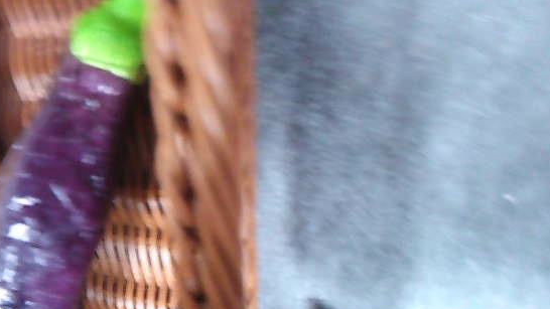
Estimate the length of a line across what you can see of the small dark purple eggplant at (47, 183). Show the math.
Actual size: about 3.0 cm
Endpoints: (0, 172), (108, 198)
Size in the image = sqrt((108 - 0)^2 + (198 - 172)^2) = 111 px
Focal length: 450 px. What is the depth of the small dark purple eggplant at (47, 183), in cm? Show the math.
Depth = focal length * actual size / size in the image = 450 * 3.0 / 111 = 12.2 cm
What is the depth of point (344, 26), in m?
0.123
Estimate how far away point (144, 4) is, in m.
0.112
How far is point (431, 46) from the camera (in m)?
0.116
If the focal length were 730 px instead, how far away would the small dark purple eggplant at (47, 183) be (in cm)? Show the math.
Depth = focal length * actual size / size in the image = 730 * 3.0 / 111 = 19.7 cm
